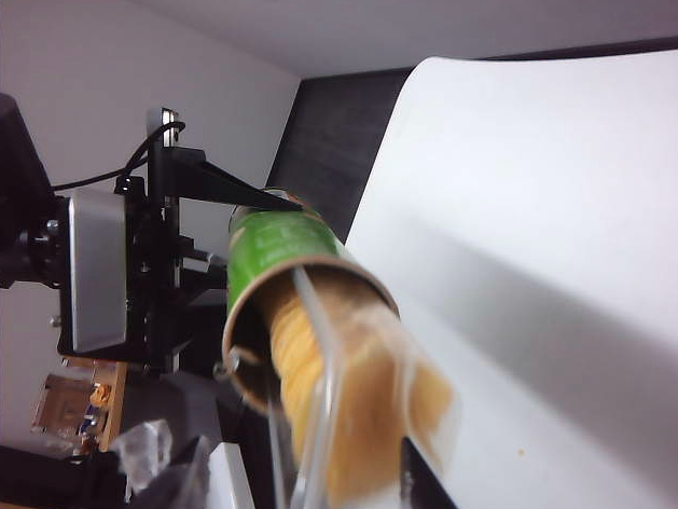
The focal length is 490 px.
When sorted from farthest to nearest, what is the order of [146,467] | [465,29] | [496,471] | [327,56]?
[327,56] → [465,29] → [146,467] → [496,471]

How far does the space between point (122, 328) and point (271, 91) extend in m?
2.833

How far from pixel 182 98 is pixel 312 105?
0.739m

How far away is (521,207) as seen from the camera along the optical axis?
374 mm

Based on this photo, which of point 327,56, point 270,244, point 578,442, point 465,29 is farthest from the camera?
point 327,56

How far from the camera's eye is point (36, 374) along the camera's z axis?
2.663 m

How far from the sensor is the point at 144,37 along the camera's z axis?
251.1cm

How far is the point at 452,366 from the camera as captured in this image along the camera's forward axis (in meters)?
0.395

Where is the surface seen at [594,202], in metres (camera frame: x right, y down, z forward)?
(0.166, -0.034, 0.316)

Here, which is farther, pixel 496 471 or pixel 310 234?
pixel 496 471

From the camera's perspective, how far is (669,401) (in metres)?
0.244

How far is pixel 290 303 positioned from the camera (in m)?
0.196

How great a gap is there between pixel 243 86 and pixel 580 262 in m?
2.751

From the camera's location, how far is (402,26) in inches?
60.09

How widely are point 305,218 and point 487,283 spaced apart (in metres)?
0.173

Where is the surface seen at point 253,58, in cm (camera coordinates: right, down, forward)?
(-47.8, -109.9, 276.9)

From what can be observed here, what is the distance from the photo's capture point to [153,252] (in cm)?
31.3

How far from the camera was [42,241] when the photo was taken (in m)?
0.307

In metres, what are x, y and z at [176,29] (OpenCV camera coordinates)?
(-0.844, -1.167, 2.568)

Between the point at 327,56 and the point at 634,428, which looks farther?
the point at 327,56

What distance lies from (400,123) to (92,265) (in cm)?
44.6

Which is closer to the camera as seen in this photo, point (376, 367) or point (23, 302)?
point (376, 367)

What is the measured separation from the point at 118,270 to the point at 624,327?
27.0cm
